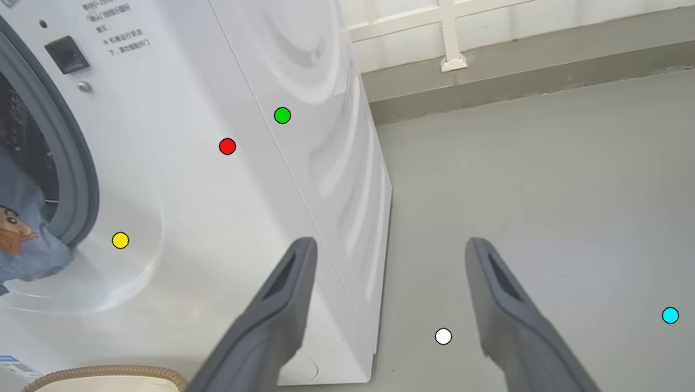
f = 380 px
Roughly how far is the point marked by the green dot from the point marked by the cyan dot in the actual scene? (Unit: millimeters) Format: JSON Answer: {"value_mm": 483}
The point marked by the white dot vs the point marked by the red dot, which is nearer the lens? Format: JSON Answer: {"value": "point marked by the red dot"}
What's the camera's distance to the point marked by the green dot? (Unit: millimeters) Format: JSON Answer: {"value_mm": 314}
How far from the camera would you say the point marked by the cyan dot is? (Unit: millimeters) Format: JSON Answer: {"value_mm": 403}
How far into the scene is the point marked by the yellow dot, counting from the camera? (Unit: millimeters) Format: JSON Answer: {"value_mm": 362}
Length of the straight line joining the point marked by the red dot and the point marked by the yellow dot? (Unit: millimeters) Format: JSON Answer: {"value_mm": 184}
